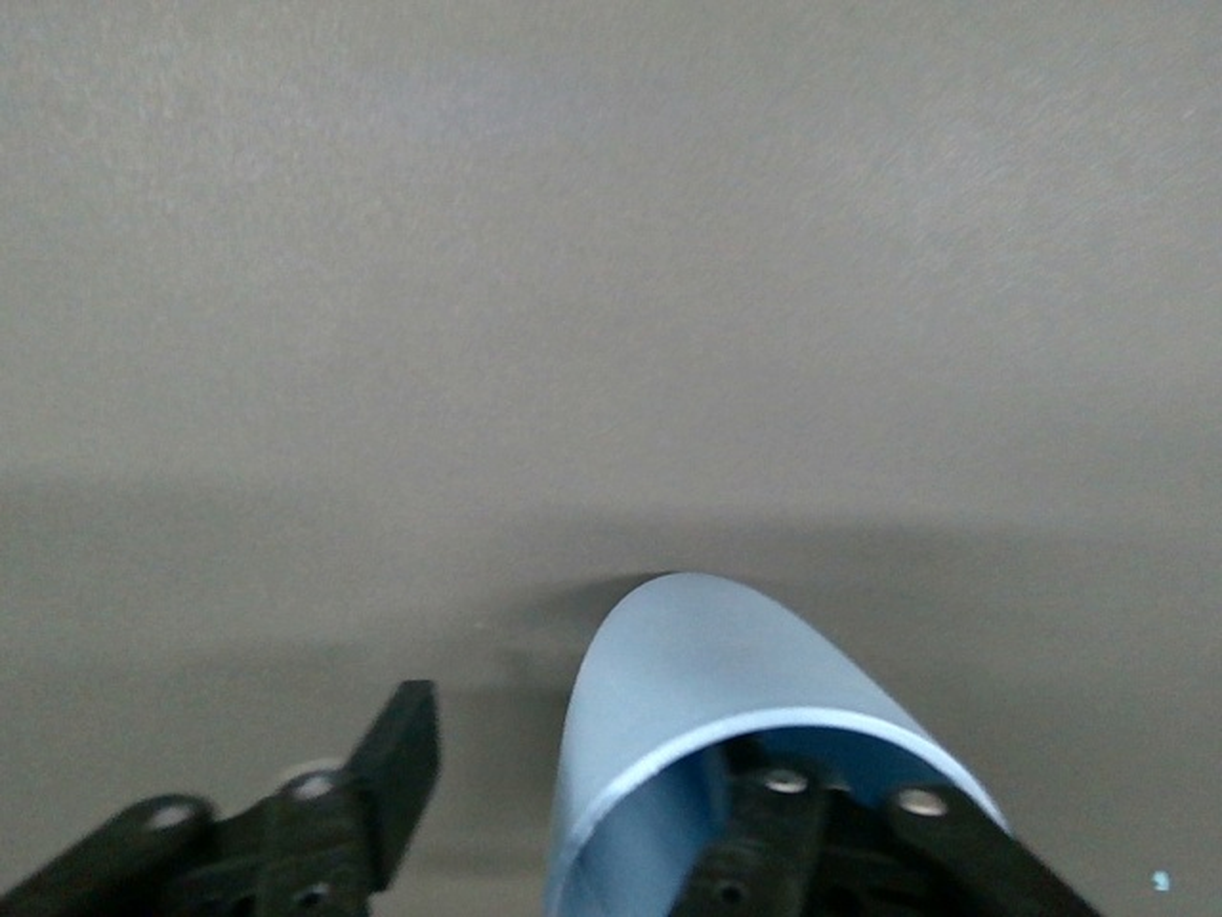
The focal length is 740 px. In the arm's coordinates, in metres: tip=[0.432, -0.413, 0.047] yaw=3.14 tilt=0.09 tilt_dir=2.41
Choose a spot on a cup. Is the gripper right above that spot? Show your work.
Cup: pixel (695, 669)
Where the gripper would land: (570, 746)
Error right in the image ≈ 0.025 m
Error up in the image ≈ 0.026 m
Image right, in the arm's axes = (cos(yaw), sin(yaw)) = (cos(3.14), sin(3.14)) = (-1.000, 0.002)
Image up, in the arm's axes = (-sin(yaw), cos(yaw)) = (-0.002, -1.000)
Move = error right × image right + error up × image up = 0.025 × (-1.000, 0.002) + 0.026 × (-0.002, -1.000) = (-0.025, -0.026) m
Target = tip + move = (0.432, -0.413) + (-0.025, -0.026) = (0.407, -0.439) m
Length of the move = √((-0.025)² + (-0.026)²) = 0.036 m
Lined up (within 0.02 m)? 0.036 ≥ 0.02, so no
